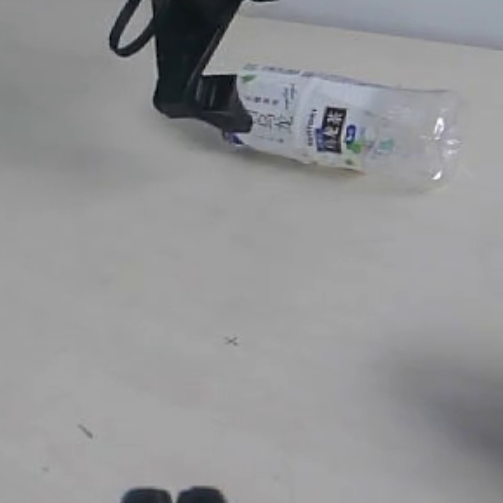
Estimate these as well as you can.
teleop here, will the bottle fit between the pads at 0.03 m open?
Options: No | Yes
No
